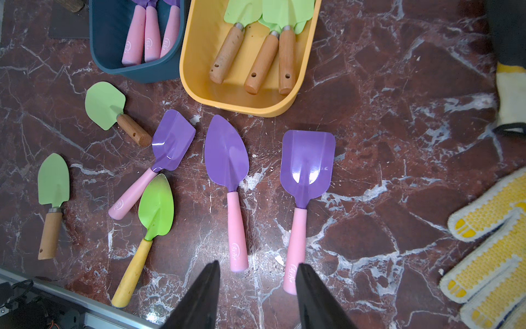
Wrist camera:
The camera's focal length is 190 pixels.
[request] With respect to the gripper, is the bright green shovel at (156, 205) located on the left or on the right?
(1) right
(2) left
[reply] (2) left
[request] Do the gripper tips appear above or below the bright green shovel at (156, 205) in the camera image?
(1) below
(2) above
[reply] (1) below
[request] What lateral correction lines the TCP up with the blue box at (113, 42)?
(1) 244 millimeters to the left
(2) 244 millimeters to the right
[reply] (1) 244 millimeters to the left
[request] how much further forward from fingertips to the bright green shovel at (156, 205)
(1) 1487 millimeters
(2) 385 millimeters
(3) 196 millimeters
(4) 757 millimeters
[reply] (3) 196 millimeters
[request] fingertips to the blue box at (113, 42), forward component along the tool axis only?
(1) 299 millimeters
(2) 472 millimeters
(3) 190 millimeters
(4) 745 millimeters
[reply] (1) 299 millimeters
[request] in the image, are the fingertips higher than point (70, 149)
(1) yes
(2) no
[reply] (2) no
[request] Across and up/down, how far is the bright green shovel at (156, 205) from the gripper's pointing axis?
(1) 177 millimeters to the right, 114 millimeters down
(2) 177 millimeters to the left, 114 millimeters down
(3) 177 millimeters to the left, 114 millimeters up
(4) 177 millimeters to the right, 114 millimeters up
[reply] (2) 177 millimeters to the left, 114 millimeters down
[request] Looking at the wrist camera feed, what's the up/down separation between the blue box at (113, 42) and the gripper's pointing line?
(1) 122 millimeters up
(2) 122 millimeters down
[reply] (1) 122 millimeters up
